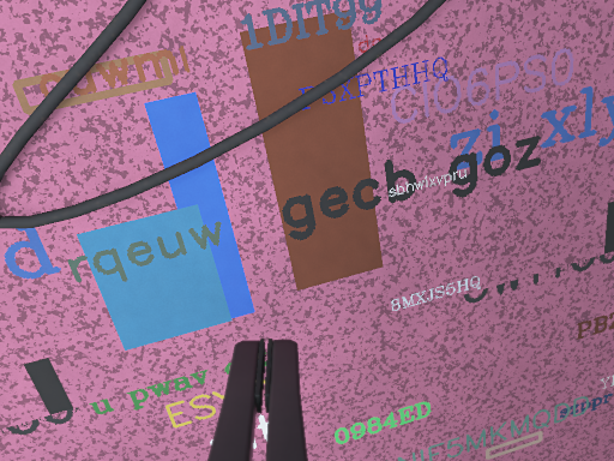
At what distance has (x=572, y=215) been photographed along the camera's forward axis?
0.251 meters

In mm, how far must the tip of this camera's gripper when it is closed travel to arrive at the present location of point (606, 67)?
206

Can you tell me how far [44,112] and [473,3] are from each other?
17.0 cm

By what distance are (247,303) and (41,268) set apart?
8.7 centimetres

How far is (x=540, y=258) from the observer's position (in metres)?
0.257

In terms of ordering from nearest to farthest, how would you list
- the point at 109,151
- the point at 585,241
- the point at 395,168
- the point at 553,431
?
the point at 109,151, the point at 395,168, the point at 585,241, the point at 553,431

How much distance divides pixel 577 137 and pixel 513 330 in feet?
0.350

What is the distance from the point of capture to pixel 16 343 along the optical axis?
213 millimetres

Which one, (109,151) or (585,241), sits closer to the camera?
(109,151)

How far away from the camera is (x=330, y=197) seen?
21.9cm

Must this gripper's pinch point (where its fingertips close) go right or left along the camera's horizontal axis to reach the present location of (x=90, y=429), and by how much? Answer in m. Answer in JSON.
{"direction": "left", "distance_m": 0.094}

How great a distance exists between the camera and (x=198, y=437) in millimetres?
253

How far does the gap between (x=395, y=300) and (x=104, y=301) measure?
0.135 metres

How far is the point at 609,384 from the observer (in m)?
0.306

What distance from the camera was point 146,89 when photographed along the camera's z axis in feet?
0.610

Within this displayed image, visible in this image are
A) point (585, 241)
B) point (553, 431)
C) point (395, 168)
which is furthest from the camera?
point (553, 431)

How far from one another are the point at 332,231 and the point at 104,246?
98mm

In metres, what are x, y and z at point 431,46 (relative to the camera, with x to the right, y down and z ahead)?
(0.051, -0.075, 0.203)

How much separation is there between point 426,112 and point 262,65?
0.240 feet

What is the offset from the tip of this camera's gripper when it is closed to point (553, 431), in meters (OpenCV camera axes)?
(0.164, 0.099, 0.194)

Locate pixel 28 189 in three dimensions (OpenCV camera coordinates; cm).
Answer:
(-10.7, -1.6, 19.0)

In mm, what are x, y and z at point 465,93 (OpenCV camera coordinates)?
(69, -59, 214)

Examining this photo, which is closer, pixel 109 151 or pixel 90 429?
pixel 109 151

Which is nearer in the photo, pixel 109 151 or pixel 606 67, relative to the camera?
pixel 109 151

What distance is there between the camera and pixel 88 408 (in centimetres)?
23.2

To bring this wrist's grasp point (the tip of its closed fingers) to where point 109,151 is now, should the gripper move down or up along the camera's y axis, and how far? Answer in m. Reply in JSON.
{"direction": "up", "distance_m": 0.058}

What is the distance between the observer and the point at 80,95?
0.182m
